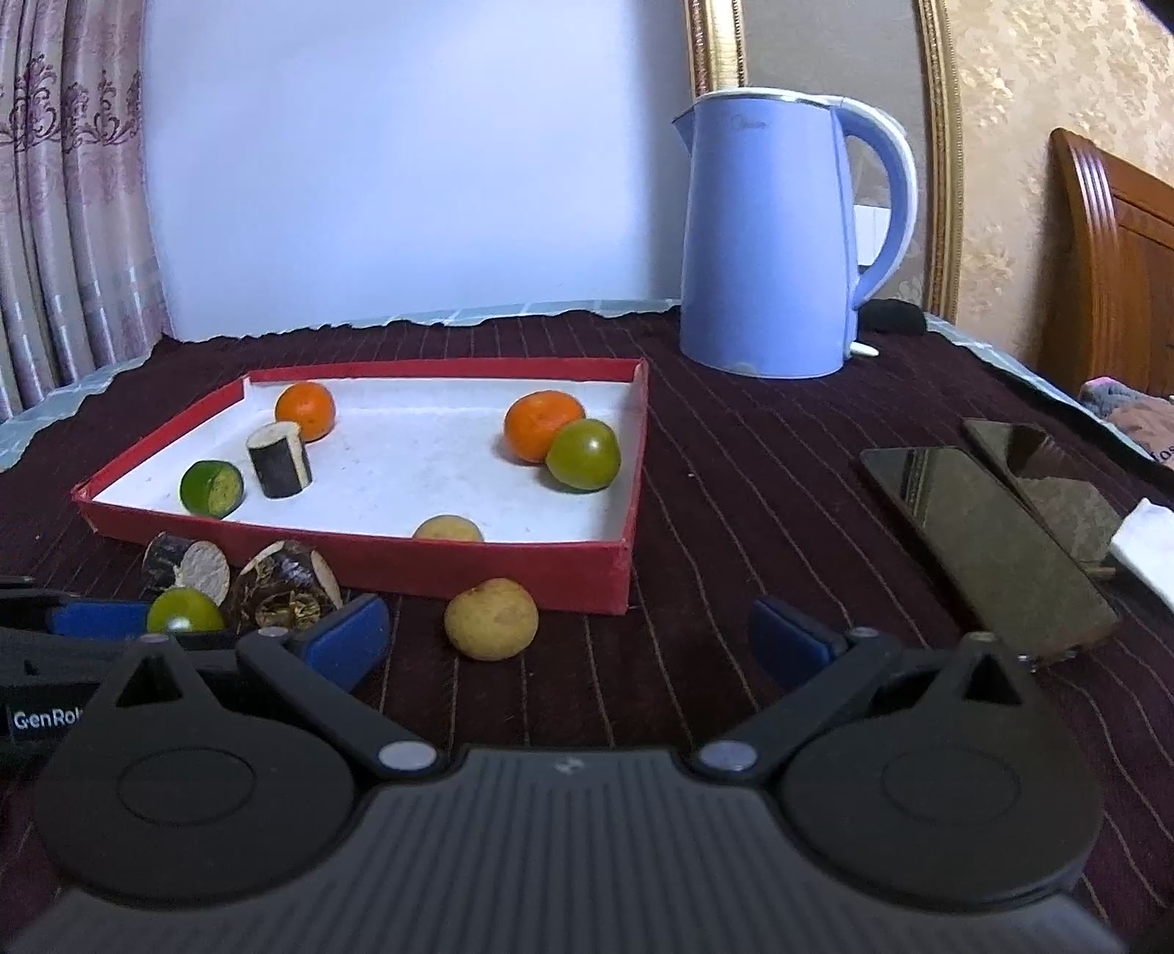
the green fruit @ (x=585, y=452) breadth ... 34 mm
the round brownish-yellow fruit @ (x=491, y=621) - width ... 31 mm
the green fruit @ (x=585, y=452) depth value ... 254 mm
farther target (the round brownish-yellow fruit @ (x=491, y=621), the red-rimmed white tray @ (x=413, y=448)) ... the red-rimmed white tray
